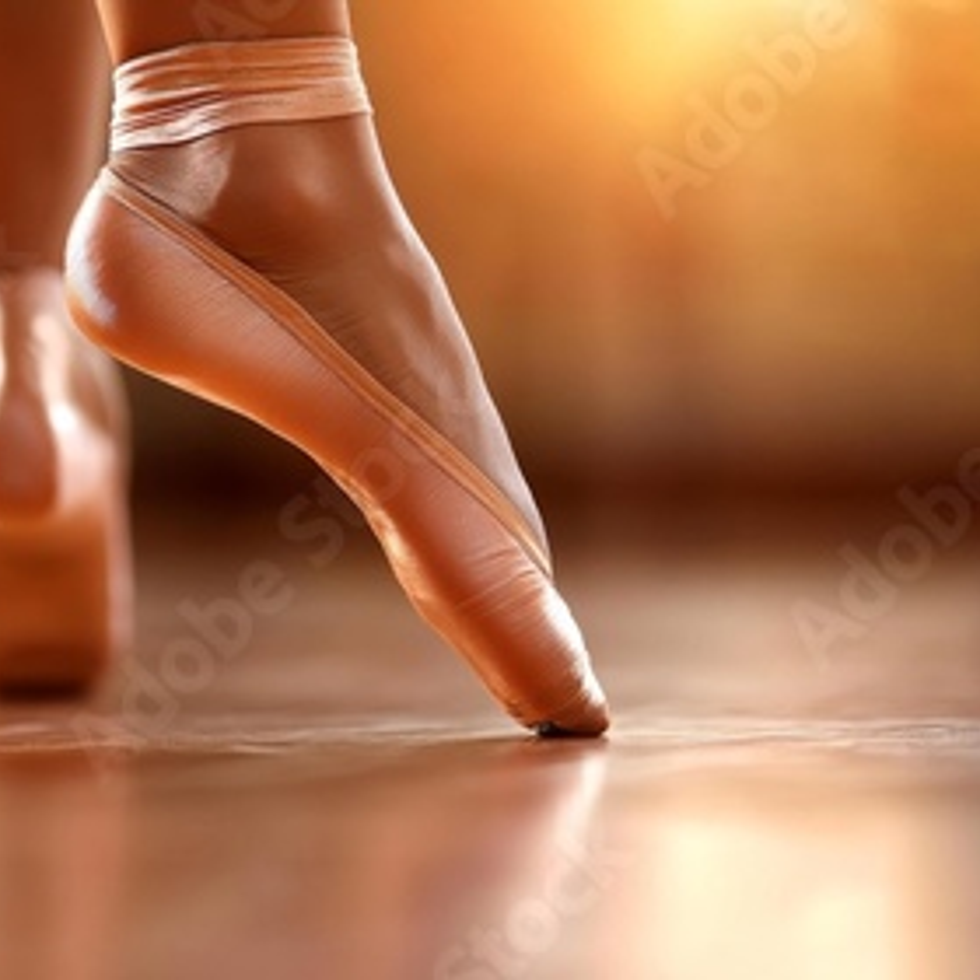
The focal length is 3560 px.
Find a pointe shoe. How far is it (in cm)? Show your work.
Pixel: (320, 376)
Edges: (117, 75), (593, 733)
Span in pixels = √((593 − 117)² + (733 − 75)²) = 812 px
True span ≈ 26.5 cm
Distance = focal length × true span / span in pixels = 3560 × 26.5 / 812 = 116.2 cm
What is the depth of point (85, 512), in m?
1.327
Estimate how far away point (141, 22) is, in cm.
117.8
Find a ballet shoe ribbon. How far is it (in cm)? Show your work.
Pixel: (232, 89)
Edges: (117, 106), (358, 75)
Span in pixels = √((358 − 117)² + (106 − 75)²) = 243 px
True span ≈ 8.0 cm
Distance = focal length × true span / span in pixels = 3560 × 8.0 / 243 = 117.2 cm
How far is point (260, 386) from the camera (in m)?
1.163
